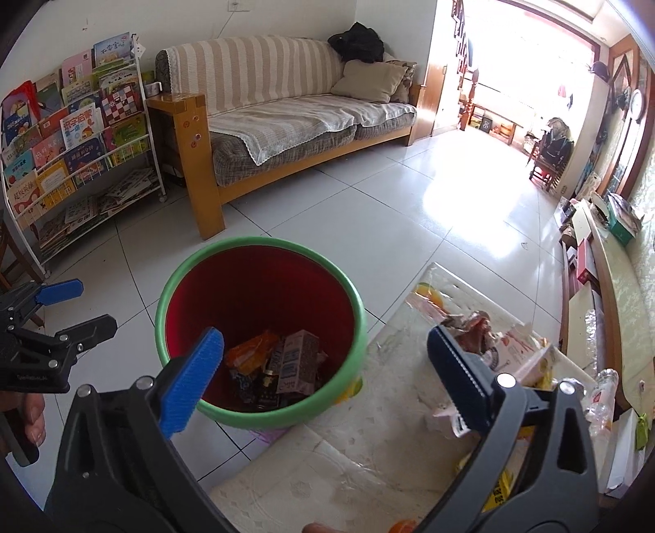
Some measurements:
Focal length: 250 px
So how far away from us is the point at (312, 199) in this picture? Give it in m. Reply in plain English.
Answer:
1.257 m, roughly.
How far off is the point at (499, 231) from whoever took this picture? Give it in m. Reply in plain English.
Answer:
Roughly 1.260 m from the viewpoint.
Please estimate how far the point at (499, 231) lies from the point at (337, 319). Give it in m. Reply in plain English.
Answer:
Around 1.416 m.
For this image, is the point at (504, 303) less than 0.5 m away from the camera?
Answer:
no
From the camera, how far is the point at (432, 106)? Give it in m. Reply in plain English.
Answer:
Its depth is about 2.007 m.
Which is closer: the point at (337, 319), the point at (250, 70)? Reply in plain English.
Answer:
The point at (337, 319) is nearer.
How far away does the point at (161, 228) sit from the point where this was shot? Give it in m. Reply in plain English.
Answer:
Close to 1.025 m.
What distance separates the point at (161, 228) from the point at (312, 199)? Give it in m. Reply in plain English.
Answer:
About 0.775 m.
